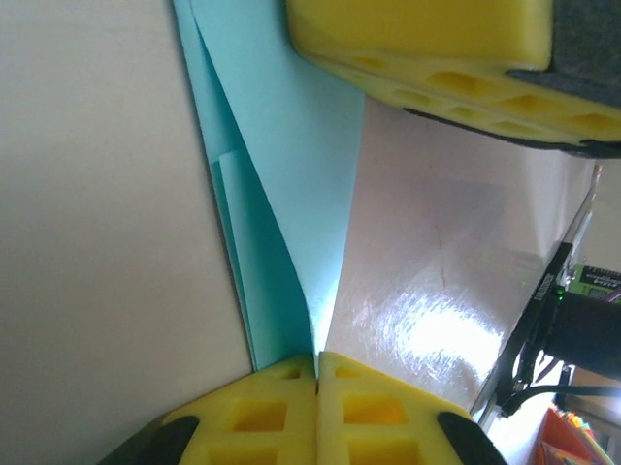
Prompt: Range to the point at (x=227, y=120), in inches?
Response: Roughly 2.5 in.

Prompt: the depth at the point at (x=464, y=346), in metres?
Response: I'd estimate 0.202 m.

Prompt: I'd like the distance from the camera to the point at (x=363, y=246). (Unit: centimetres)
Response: That's 10.7 cm.

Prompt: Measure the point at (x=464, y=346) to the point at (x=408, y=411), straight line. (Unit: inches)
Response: Looks like 6.1 in.

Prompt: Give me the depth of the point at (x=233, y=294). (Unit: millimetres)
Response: It's about 74 mm away.

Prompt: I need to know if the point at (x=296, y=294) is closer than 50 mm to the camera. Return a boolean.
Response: false

